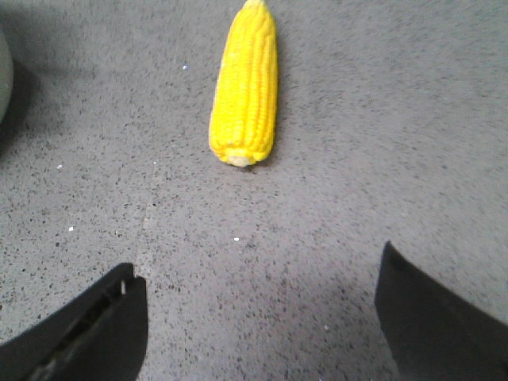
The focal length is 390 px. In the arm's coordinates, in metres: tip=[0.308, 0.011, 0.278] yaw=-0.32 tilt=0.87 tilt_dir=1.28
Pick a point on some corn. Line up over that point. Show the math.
Corn: at (242, 119)
Going straight down, the gripper lands at: (269, 352)
Offset right in the image ≈ -0.014 m
Offset up in the image ≈ 0.157 m
Image right, in the arm's axes = (cos(yaw), sin(yaw)) = (cos(-0.32), sin(-0.32)) = (0.949, -0.315)
Image up, in the arm's axes = (-sin(yaw), cos(yaw)) = (0.315, 0.949)
Move = offset right · image right + offset up · image up = -0.014 · (0.949, -0.315) + 0.157 · (0.315, 0.949) = (0.036, 0.153) m
New position = tip + move = (0.308, 0.011) + (0.036, 0.153) = (0.344, 0.164) m
Length of the move = √(0.036² + 0.153²) = 0.157 m
Lined up already (within 0.02 m)? 0.157 ≥ 0.02, so no
